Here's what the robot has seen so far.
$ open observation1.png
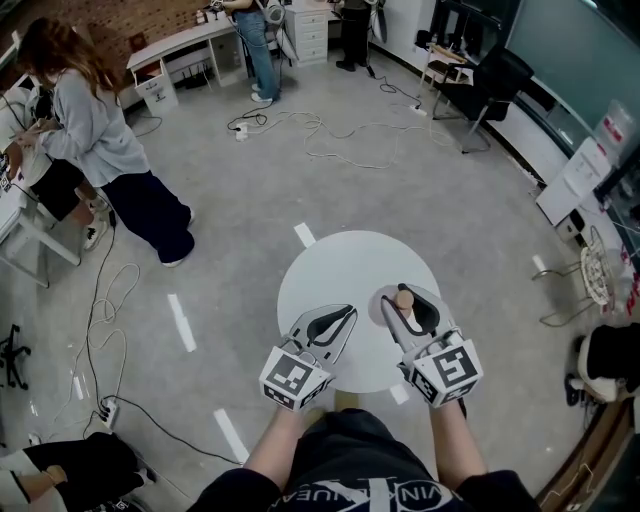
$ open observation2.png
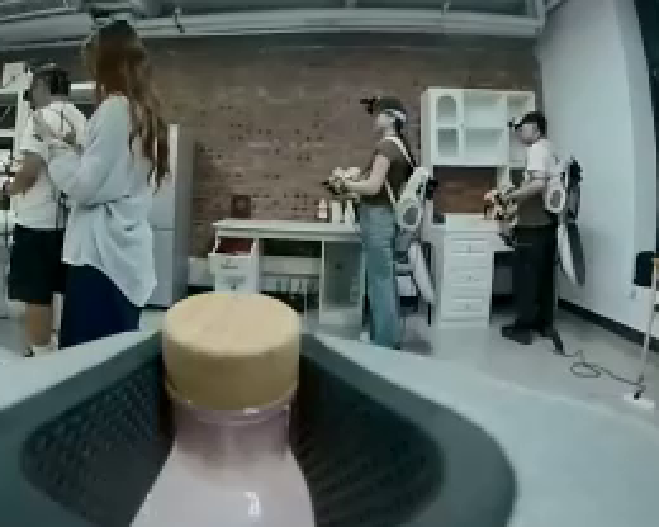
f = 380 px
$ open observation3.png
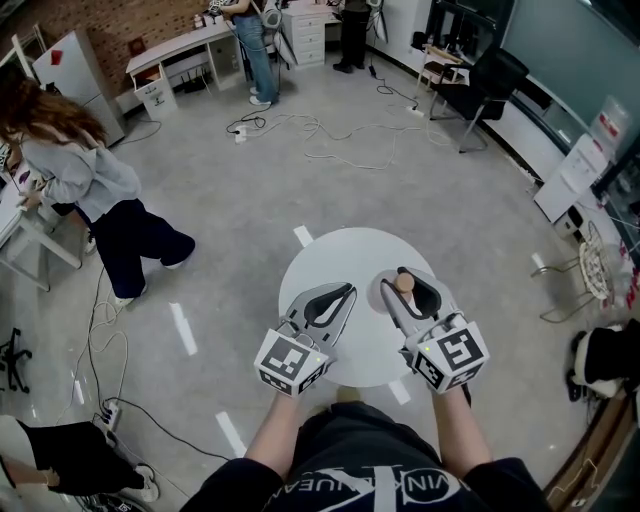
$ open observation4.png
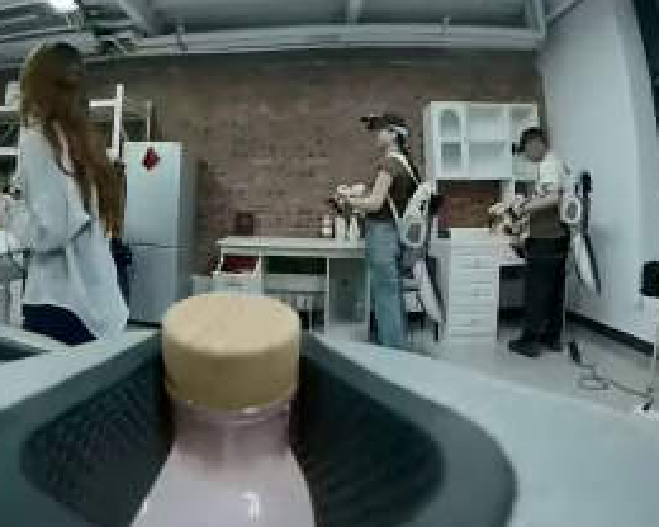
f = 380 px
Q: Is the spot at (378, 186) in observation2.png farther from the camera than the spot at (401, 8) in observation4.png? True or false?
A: false
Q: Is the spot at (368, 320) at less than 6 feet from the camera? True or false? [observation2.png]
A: false
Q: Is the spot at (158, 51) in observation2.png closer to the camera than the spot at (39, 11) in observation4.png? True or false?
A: false
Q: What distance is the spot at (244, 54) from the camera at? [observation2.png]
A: 10.2 feet
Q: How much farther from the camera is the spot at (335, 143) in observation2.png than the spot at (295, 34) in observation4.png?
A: 1.7 feet
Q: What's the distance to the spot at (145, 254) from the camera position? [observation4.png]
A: 9.3 feet
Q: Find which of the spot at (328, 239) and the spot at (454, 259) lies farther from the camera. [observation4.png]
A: the spot at (328, 239)
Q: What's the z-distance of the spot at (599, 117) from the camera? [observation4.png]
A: 8.7 feet
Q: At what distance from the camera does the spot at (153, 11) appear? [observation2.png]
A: 9.0 feet
